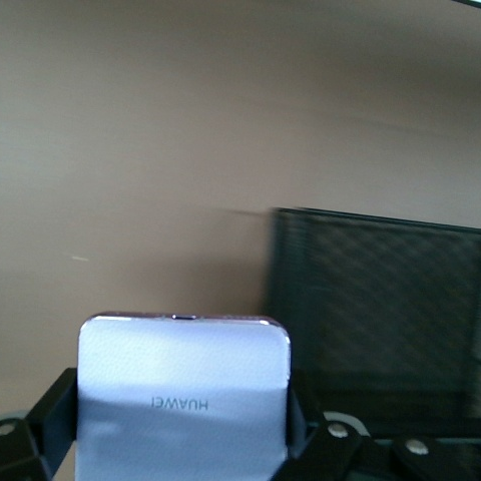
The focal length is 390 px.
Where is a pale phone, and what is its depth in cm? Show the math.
Position in the image: (182, 393)
Endpoints: (79, 396), (286, 400)
Size in pixels = √((286 - 79)² + (400 - 396)²) = 207 px
Actual size ≈ 7.1 cm
Depth = focal length × actual size / size in pixels = 390 × 7.1 / 207 = 13.4 cm
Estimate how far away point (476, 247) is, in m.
0.401
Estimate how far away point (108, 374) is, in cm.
13.3
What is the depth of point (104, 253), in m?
0.344
